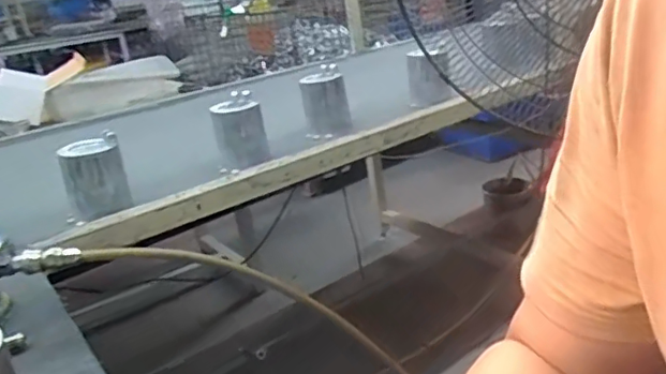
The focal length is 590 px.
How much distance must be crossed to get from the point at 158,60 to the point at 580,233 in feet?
4.357

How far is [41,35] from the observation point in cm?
211.0

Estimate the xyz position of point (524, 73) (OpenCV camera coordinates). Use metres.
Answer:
(0.402, -0.238, 1.220)

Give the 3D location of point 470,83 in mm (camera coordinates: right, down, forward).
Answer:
(281, -213, 1197)

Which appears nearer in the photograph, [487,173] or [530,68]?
[530,68]

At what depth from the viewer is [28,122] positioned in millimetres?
1288

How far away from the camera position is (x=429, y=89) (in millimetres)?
1152

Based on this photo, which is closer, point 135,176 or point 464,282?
point 135,176

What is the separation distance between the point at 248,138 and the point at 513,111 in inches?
22.68

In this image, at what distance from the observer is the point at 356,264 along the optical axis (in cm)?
197.4

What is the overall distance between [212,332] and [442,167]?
3.351 ft

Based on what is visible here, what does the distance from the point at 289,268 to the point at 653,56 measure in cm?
175.5

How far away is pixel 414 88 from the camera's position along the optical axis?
1149 millimetres

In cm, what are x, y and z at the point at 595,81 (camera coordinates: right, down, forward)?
(13.3, -5.3, 29.3)

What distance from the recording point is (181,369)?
1.602m

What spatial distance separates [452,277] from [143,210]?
1093mm

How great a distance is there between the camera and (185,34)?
7.733 ft

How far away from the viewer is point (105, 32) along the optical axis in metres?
2.396

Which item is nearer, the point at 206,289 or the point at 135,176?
the point at 135,176

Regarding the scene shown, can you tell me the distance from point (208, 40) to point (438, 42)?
1388 mm

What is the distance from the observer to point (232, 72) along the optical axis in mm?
2212

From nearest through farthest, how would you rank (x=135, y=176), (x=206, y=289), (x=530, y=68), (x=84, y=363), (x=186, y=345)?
1. (x=84, y=363)
2. (x=530, y=68)
3. (x=135, y=176)
4. (x=186, y=345)
5. (x=206, y=289)

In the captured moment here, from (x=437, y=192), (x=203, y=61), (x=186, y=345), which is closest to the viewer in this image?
(x=186, y=345)
